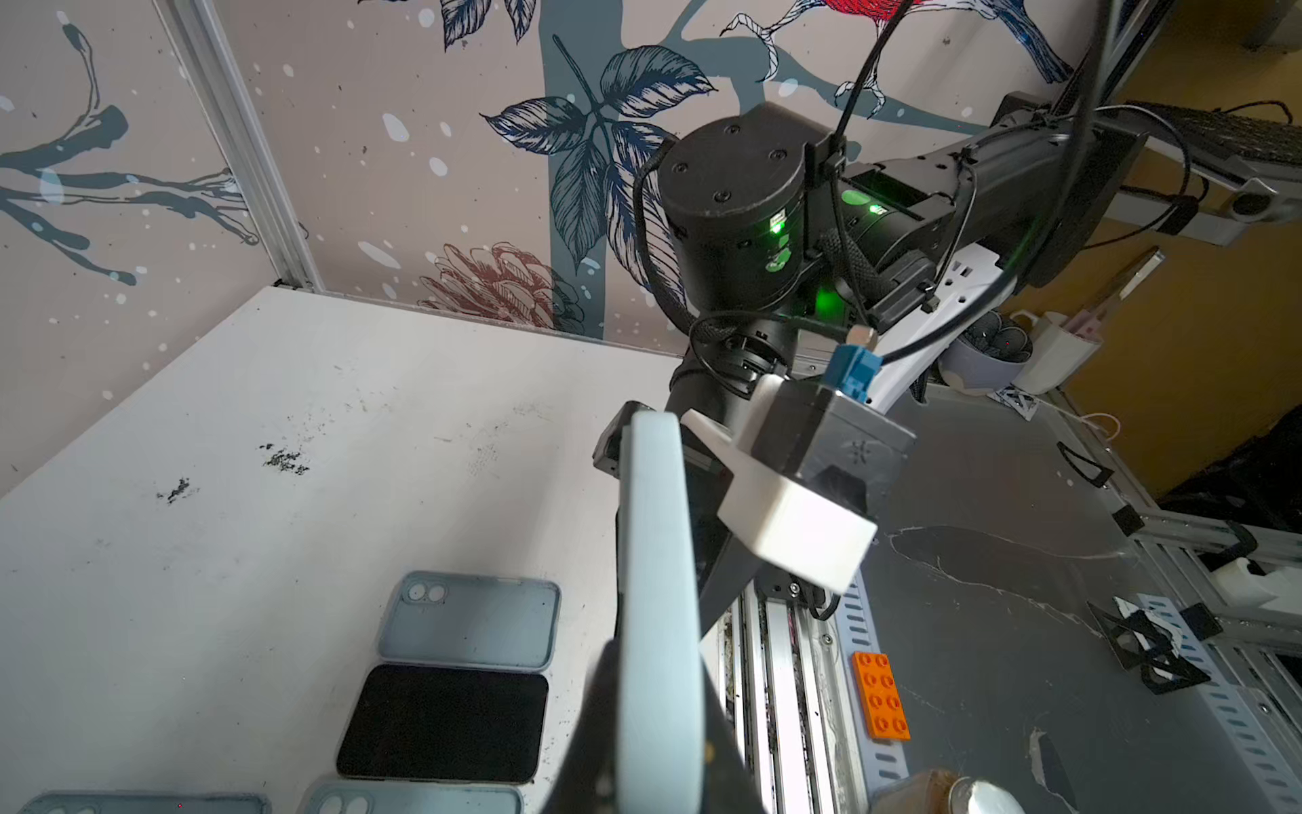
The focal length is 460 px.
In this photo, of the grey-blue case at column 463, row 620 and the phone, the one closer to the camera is the phone.
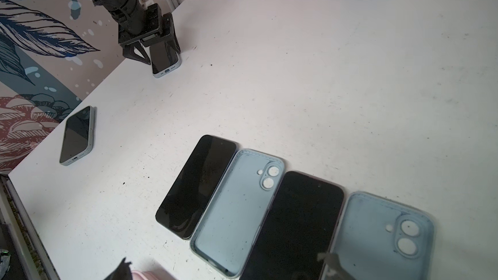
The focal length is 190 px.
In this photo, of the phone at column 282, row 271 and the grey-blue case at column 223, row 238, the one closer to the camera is the phone.
